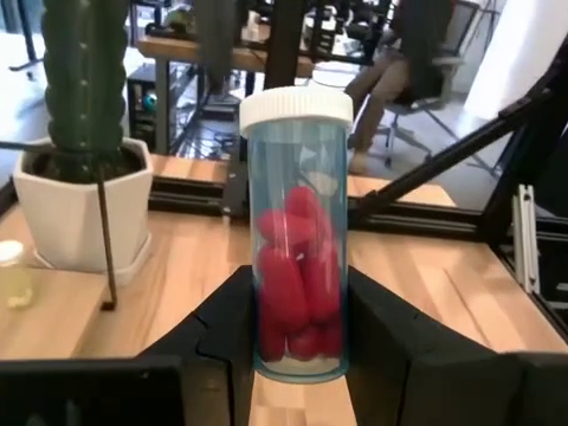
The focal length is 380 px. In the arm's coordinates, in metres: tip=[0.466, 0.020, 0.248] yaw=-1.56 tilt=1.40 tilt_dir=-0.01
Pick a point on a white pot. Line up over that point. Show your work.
White pot: pixel (86, 202)
Spot straight below the gripper: (291, 283)
Gap right in the picture ≈ -0.158 m
Gap up in the picture ≈ 0.230 m
Picture right, in the arm's axes = (cos(yaw), sin(yaw)) = (cos(-1.56), sin(-1.56)) = (0.011, -1.000)
Picture up, in the arm's axes = (-sin(yaw), cos(yaw)) = (1.000, 0.011)
Move = gap right · picture right + gap up · picture up = -0.158 · (0.011, -1.000) + 0.230 · (1.000, 0.011) = (0.228, 0.161) m
Target = tip + move = (0.466, 0.020) + (0.228, 0.161) = (0.694, 0.181) m
Distance to move = √(0.228² + 0.161²) = 0.279 m
Already lined up (within 0.02 m)? 0.279 ≥ 0.02, so no
